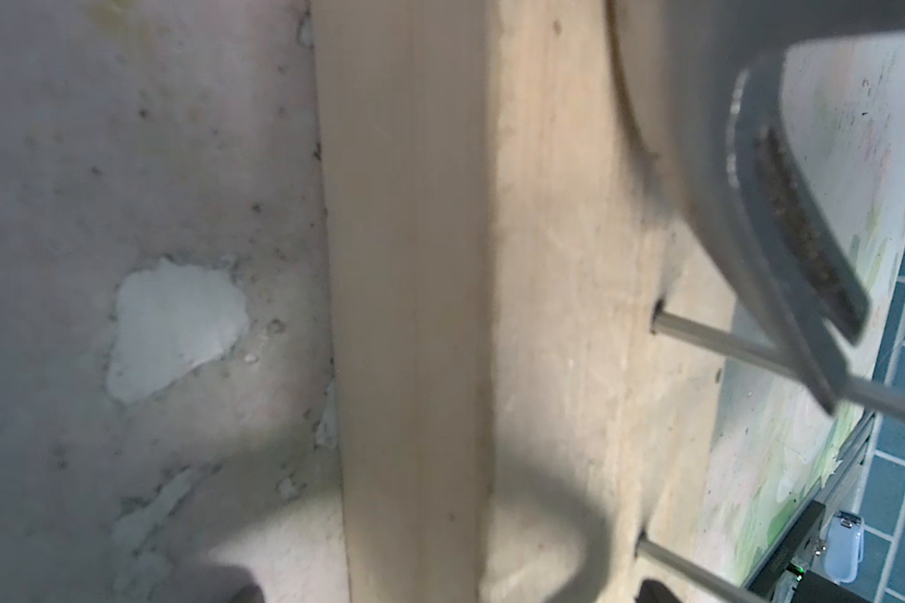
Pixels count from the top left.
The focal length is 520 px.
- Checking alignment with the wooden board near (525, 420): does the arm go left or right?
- Easy: right.
